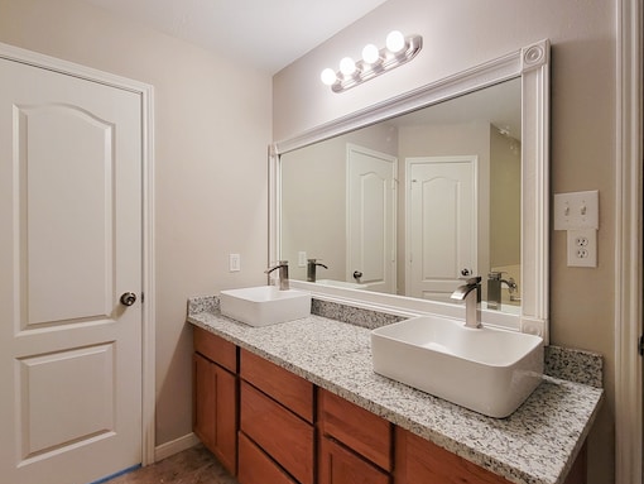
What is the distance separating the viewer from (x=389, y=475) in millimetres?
943

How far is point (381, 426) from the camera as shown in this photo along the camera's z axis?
0.95m

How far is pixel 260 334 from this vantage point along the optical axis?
1.64m

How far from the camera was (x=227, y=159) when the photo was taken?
2214 millimetres

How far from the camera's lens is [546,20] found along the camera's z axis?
3.46ft

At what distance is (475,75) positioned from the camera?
4.10 feet

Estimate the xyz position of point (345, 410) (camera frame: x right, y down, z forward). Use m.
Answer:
(0.08, 0.53, 1.07)

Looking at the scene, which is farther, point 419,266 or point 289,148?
point 289,148

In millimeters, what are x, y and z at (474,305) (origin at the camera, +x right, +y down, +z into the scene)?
(570, 234, 1206)

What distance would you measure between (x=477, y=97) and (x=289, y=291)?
1.50 metres

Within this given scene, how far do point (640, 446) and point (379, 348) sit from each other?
777mm

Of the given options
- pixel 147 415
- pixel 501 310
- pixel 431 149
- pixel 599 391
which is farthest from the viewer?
pixel 147 415

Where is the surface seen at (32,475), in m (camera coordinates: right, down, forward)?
(-1.29, 1.05, 1.67)

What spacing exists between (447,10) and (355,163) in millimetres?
833

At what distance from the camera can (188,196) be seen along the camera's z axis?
6.78ft

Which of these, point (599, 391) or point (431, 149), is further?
point (431, 149)

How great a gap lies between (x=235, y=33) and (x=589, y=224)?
1.96m

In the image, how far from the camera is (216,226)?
2.17 meters

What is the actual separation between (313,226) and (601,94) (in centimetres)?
159

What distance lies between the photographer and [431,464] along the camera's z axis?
0.83m

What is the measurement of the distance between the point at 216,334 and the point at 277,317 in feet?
1.00

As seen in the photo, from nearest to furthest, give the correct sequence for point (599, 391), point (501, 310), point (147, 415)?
point (599, 391), point (501, 310), point (147, 415)

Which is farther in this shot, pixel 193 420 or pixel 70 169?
pixel 193 420
